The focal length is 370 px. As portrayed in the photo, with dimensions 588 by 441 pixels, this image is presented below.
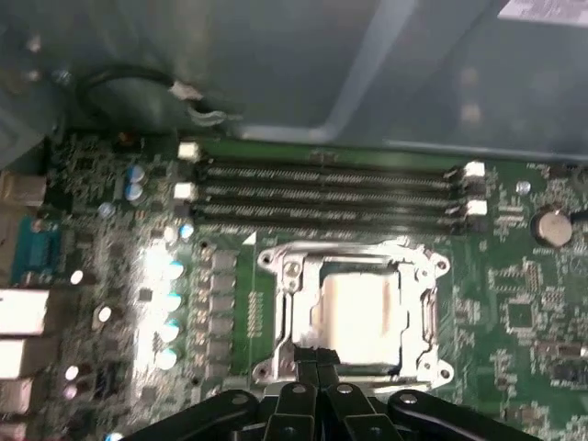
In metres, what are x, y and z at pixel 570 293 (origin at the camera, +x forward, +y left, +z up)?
(0.205, -0.158, -0.039)

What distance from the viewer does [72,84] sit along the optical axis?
0.143m

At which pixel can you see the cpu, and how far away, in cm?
[360,312], 18.2 cm

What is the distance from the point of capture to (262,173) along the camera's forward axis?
0.196 m

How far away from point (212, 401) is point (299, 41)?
0.118 m

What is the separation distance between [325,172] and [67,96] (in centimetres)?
12.4

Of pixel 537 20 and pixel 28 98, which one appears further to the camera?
pixel 28 98

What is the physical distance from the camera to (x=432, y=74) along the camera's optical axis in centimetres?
13.7

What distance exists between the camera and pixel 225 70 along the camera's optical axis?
0.144 meters

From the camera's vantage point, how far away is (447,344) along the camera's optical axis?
193 millimetres

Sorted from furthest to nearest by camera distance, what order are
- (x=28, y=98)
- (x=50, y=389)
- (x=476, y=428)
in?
1. (x=50, y=389)
2. (x=28, y=98)
3. (x=476, y=428)

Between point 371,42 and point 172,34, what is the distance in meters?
0.068

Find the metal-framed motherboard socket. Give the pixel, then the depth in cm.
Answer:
(286,303), 18.3 cm

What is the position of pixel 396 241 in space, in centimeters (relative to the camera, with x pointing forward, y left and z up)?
(19.7, -5.6, -0.8)

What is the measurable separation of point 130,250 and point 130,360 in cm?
5.4

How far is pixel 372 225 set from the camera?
0.647ft

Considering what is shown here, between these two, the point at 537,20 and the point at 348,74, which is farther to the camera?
the point at 348,74

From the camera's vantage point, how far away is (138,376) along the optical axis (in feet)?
0.572

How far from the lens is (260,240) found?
191 mm
